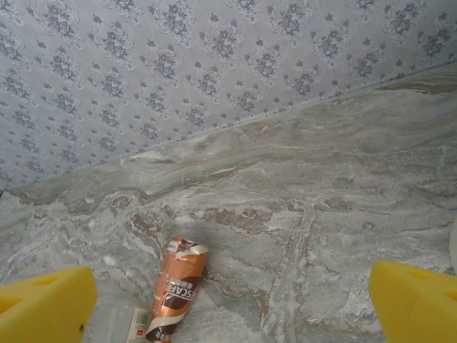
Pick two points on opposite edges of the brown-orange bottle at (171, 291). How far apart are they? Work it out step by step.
Physical size ≈ 5.7 cm
Edges: (154, 286), (194, 298)
Size in pixels = √((194 − 154)² + (298 − 286)²) = 42 px
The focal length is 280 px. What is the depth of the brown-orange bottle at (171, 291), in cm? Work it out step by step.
Depth = focal length × physical size / size in pixels = 280 × 5.7 / 42 = 38.0 cm
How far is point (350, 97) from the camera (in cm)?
52.6
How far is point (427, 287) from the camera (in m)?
0.07
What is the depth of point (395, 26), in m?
0.46
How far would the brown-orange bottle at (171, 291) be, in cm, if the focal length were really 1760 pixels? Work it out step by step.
Depth = focal length × physical size / size in pixels = 1760 × 5.7 / 42 = 238.9 cm
